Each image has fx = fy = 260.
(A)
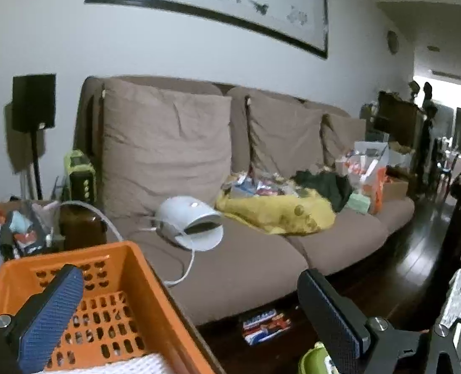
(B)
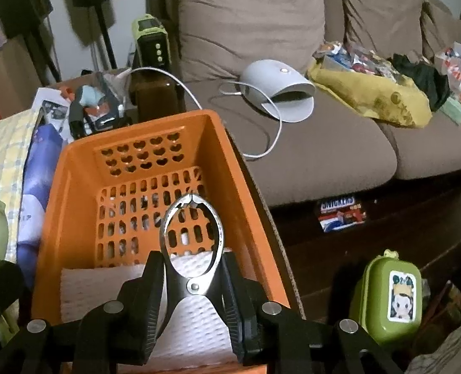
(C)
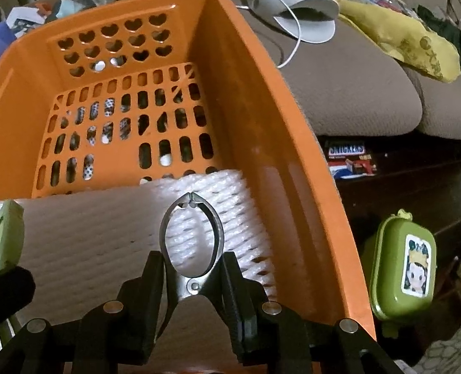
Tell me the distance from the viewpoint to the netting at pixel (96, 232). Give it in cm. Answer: Roughly 13.9 cm from the viewpoint.
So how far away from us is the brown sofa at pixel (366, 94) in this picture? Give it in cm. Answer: 43.8 cm.
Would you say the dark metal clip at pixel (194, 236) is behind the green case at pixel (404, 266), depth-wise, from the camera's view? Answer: no
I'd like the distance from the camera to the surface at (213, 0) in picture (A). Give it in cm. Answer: Somewhere near 115.1 cm.
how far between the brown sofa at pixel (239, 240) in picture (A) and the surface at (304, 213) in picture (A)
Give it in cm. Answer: roughly 24.5 cm
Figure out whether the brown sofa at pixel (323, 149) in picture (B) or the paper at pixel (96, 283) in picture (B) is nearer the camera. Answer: Going with the paper.
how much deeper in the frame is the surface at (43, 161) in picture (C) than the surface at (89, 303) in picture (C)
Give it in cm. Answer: It's 7.1 cm deeper.
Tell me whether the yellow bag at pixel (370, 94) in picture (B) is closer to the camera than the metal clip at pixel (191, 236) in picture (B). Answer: no
